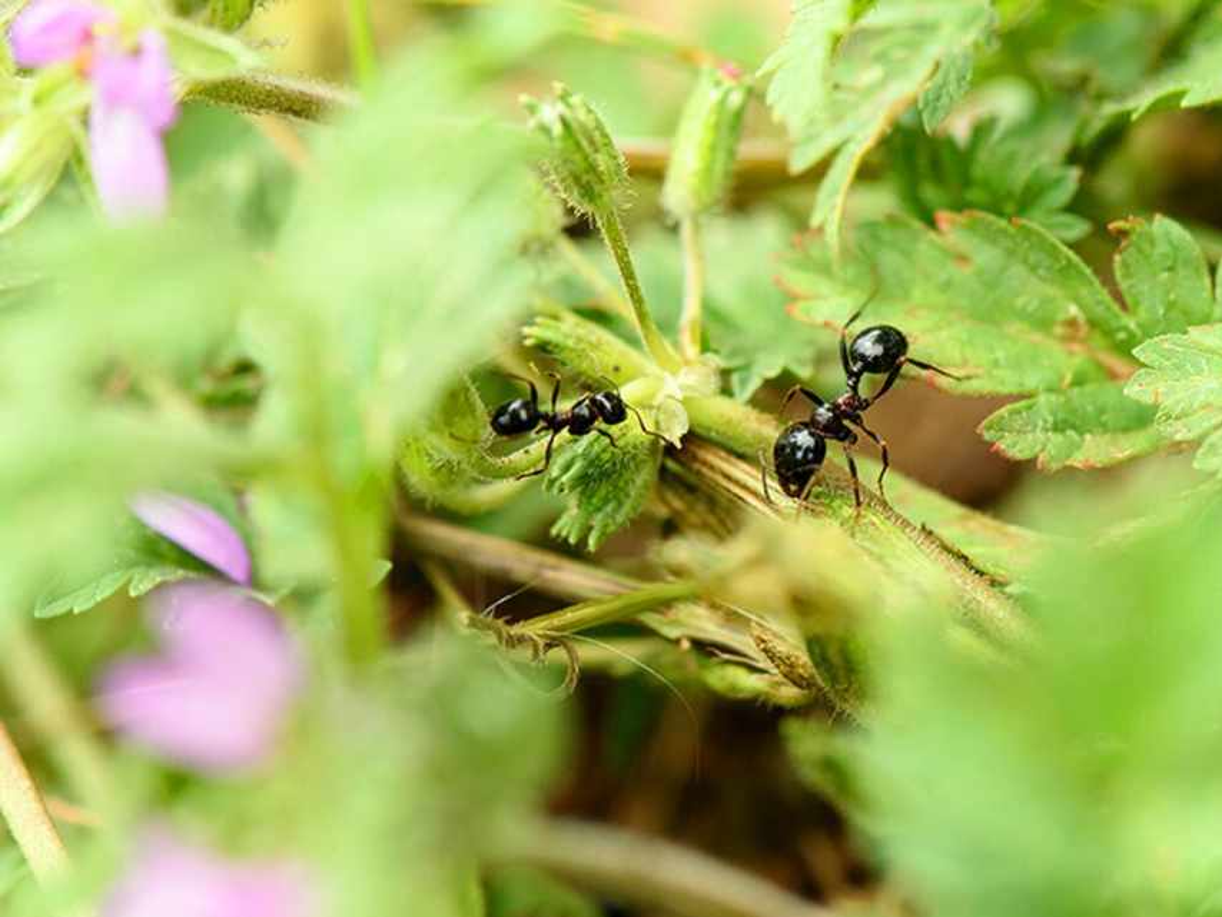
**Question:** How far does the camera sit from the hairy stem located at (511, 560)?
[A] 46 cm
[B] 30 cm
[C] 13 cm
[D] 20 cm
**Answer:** C

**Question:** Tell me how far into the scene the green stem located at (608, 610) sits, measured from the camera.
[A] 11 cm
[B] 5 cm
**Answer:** A

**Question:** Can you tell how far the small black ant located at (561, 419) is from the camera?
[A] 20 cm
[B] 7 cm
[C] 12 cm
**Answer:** C

